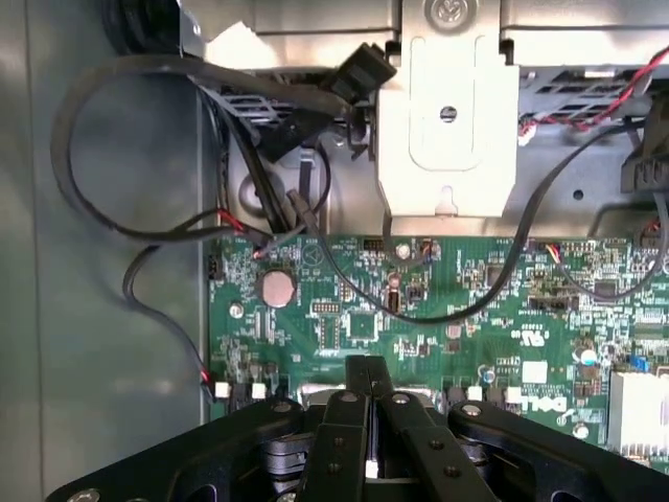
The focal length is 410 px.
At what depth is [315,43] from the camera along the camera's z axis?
0.149m

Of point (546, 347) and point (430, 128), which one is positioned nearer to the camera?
point (430, 128)

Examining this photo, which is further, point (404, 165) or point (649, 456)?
point (649, 456)

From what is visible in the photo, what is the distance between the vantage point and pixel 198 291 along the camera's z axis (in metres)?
0.232

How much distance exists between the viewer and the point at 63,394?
0.132m

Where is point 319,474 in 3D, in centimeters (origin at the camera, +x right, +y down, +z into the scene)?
(-0.3, 4.0, 7.5)

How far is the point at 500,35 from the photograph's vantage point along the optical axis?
0.145 m

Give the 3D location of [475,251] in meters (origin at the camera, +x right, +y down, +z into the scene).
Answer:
(0.079, -0.002, 0.229)

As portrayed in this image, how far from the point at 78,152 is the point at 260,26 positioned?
78 millimetres

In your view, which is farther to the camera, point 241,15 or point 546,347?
point 546,347

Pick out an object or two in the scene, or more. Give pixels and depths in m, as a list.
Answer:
- white DELL logo (540, 403): 0.232 m
- green motherboard (418, 314): 0.234 m

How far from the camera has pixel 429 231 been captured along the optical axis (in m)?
0.238

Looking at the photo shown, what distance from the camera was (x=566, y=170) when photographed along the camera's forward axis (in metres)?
0.236

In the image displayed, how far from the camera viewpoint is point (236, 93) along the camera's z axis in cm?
18.1

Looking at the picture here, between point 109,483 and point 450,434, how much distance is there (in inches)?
2.68

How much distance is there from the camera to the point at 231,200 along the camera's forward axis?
0.835 ft

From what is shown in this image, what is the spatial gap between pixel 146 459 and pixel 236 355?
0.535 feet

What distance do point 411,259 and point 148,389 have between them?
0.147 meters
